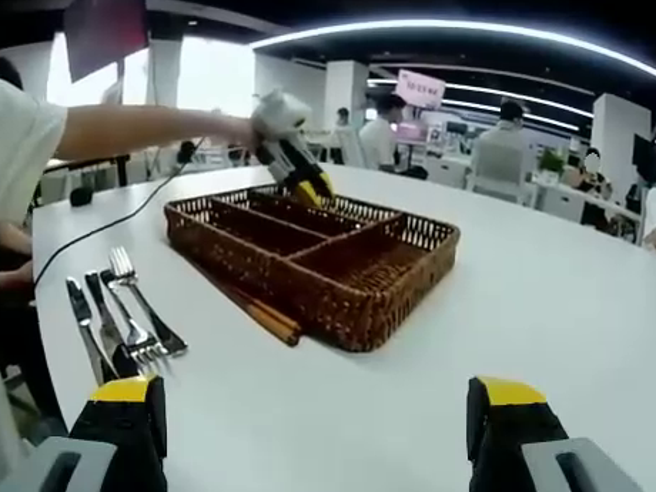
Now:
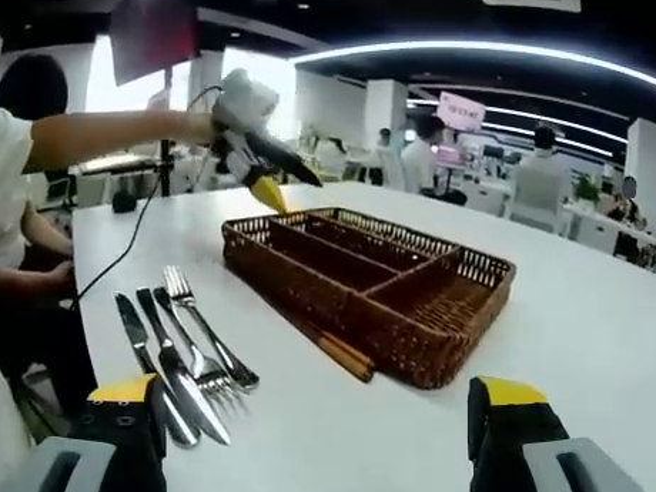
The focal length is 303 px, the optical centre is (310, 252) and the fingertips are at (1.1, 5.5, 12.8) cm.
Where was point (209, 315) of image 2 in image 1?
[147, 291]
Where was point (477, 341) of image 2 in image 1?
[412, 303]
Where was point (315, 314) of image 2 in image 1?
[247, 283]
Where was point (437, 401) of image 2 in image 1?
[364, 363]
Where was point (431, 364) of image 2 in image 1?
[355, 324]
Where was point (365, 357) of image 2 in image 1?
[292, 321]
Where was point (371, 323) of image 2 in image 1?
[296, 286]
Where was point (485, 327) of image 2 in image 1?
[423, 289]
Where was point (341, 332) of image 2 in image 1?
[269, 299]
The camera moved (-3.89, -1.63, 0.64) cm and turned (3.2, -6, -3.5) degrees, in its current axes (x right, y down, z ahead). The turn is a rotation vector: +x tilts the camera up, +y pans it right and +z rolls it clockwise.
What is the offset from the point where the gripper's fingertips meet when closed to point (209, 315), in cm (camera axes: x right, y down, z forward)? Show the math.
Same point in image 1: (147, 291)
Lens distortion: too large to triangulate
Depth ≈ 29.2 cm
Right of the camera ≈ -10.4 cm
Down from the camera ≈ 6.4 cm
Offset = (right, down, depth) − fingertips = (-10.4, 6.4, 29.2) − (1.1, 5.5, 12.8) = (-11.5, 0.9, 16.4) cm
Would the fingertips close on that exact spot? no
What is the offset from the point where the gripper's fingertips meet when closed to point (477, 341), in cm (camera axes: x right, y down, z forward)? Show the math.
Same point in image 1: (412, 303)
Lens distortion: too large to triangulate
Depth ≈ 25.5 cm
Right of the camera ≈ 16.3 cm
Down from the camera ≈ 8.8 cm
Offset = (right, down, depth) − fingertips = (16.3, 8.8, 25.5) − (1.1, 5.5, 12.8) = (15.2, 3.3, 12.7) cm
Would the fingertips close on that exact spot? no
